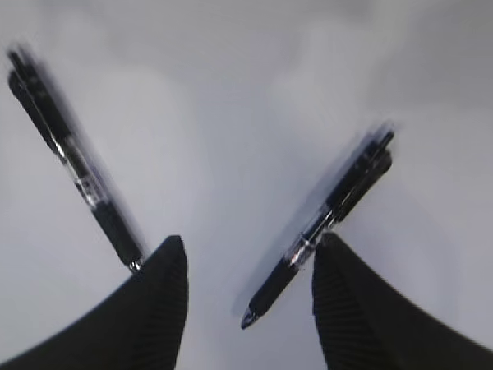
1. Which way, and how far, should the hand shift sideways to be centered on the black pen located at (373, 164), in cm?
About 6.6 cm to the right.
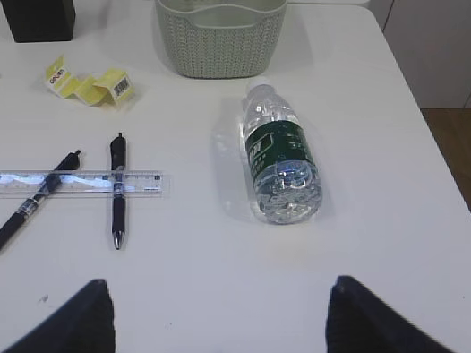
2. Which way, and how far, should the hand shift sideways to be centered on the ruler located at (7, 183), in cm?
About 20.2 cm to the left.
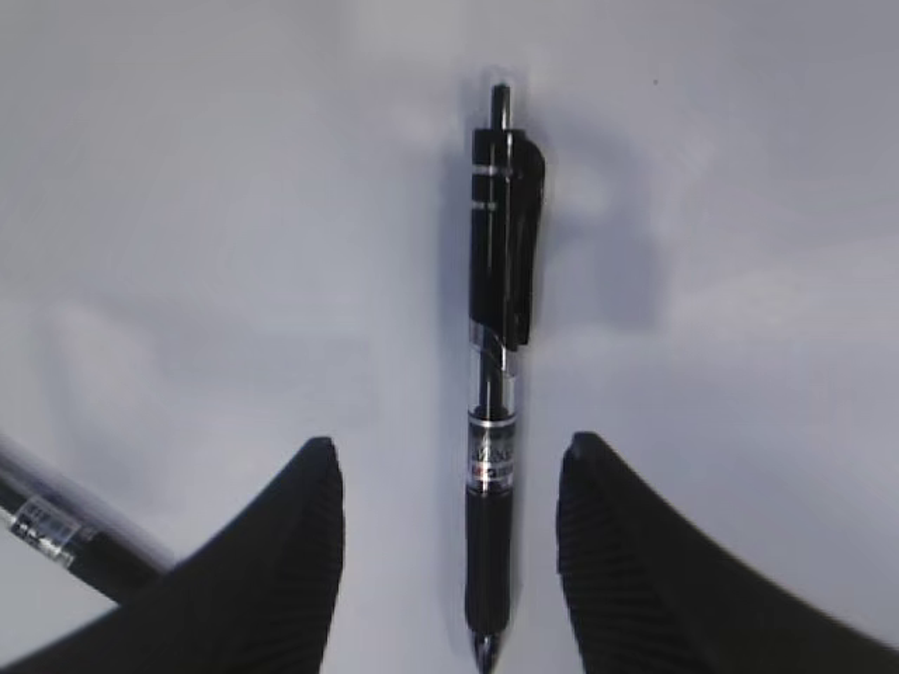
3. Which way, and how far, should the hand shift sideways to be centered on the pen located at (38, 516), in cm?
About 10.7 cm to the left.
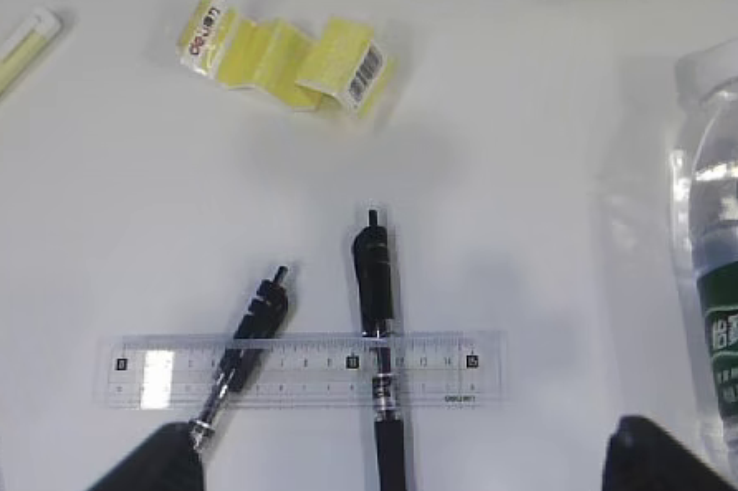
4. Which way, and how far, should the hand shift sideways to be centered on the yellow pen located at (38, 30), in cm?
About 17.1 cm to the left.
